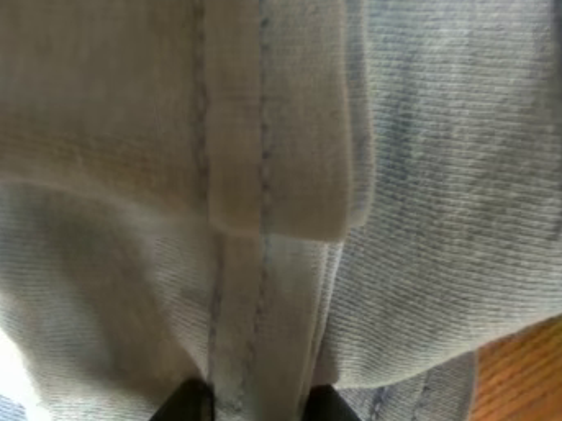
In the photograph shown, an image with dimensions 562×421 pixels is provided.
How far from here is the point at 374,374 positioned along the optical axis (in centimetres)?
8.3

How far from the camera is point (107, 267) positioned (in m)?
0.080

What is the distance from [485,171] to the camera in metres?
0.067

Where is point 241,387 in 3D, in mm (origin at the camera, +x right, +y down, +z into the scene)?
(-7, 29, 86)

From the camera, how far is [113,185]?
6.4cm

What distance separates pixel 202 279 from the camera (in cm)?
7.9

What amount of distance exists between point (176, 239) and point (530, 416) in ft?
0.348

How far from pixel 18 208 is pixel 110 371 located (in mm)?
33

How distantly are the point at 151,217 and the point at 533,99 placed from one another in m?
0.050

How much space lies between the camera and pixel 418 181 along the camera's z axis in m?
0.069

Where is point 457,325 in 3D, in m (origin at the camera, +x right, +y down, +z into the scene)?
(0.024, 0.016, 0.075)

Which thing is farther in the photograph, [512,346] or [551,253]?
[512,346]

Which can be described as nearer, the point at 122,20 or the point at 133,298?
the point at 122,20

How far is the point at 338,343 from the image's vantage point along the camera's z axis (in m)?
0.081

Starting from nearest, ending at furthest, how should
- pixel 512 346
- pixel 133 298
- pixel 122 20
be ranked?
1. pixel 122 20
2. pixel 133 298
3. pixel 512 346

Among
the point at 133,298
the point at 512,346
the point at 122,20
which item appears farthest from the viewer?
the point at 512,346

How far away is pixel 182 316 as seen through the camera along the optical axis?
3.28 inches

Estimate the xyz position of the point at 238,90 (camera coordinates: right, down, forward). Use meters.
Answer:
(-0.005, -0.014, 0.061)

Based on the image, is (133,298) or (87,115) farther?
(133,298)

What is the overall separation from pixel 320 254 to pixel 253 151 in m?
0.018

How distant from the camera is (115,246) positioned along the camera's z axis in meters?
0.078

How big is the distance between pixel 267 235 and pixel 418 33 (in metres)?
0.031

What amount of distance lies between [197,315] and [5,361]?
0.037 m
